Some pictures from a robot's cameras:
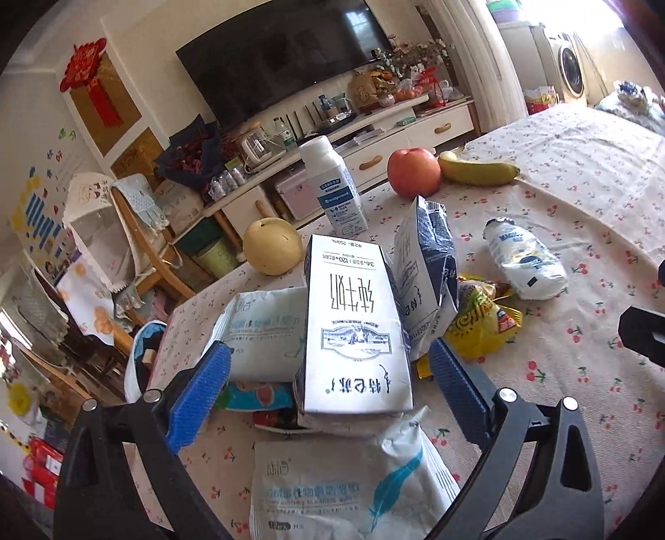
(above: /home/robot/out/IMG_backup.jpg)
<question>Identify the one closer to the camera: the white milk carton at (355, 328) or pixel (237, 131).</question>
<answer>the white milk carton at (355, 328)</answer>
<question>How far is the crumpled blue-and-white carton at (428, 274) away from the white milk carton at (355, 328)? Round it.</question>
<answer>0.06 m</answer>
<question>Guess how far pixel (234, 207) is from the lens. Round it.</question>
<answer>1.27 m</answer>
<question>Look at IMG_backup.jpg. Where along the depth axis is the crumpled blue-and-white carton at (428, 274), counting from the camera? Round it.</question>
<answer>0.15 m</answer>
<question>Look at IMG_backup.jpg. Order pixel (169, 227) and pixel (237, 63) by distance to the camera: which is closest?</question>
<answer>pixel (237, 63)</answer>
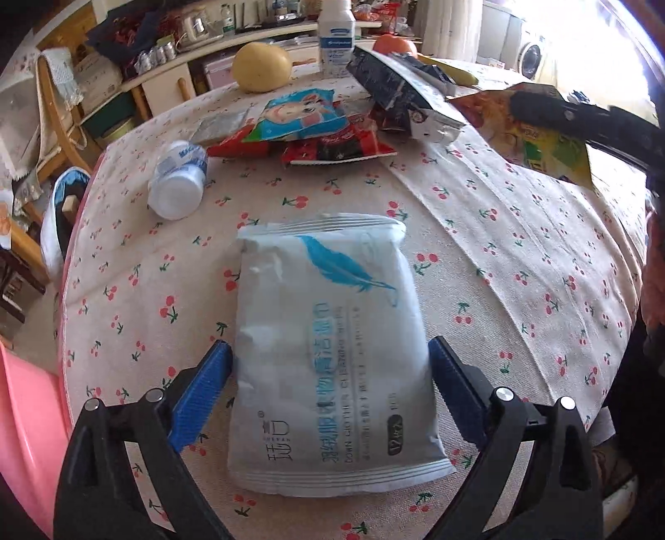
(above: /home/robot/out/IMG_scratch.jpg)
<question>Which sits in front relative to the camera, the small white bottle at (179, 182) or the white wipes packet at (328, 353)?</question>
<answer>the white wipes packet</answer>
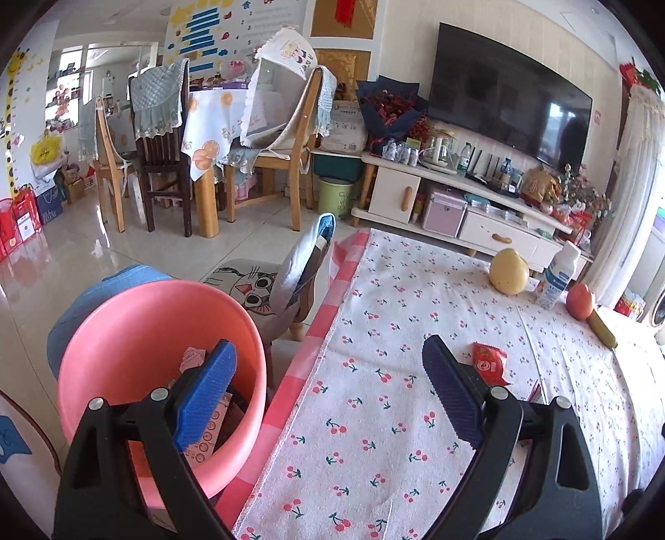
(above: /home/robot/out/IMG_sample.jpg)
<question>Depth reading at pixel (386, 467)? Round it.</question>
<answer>0.16 m</answer>
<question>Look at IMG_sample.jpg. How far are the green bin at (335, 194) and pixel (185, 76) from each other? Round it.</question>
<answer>1.08 m</answer>
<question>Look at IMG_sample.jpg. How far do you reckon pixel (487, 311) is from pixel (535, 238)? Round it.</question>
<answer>1.35 m</answer>
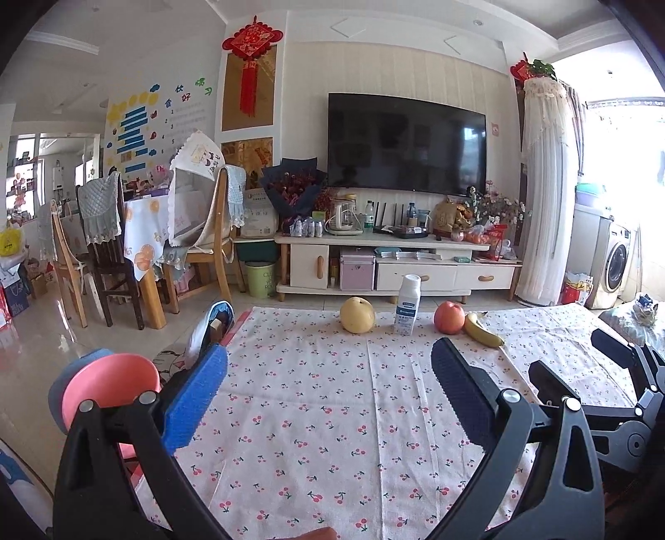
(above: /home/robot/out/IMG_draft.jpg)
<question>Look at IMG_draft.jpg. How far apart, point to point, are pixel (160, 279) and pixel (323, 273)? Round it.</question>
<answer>1.15 m</answer>
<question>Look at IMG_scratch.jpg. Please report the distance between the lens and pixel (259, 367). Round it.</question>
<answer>0.09 m</answer>
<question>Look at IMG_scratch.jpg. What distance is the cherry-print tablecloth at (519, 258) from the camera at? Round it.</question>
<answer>0.14 m</answer>
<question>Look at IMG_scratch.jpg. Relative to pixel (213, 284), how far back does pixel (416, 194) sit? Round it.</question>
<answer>0.03 m</answer>
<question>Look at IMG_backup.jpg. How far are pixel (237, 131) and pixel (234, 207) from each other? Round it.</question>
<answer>0.50 m</answer>
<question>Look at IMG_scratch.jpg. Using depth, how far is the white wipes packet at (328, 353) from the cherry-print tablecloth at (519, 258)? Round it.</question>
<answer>0.15 m</answer>
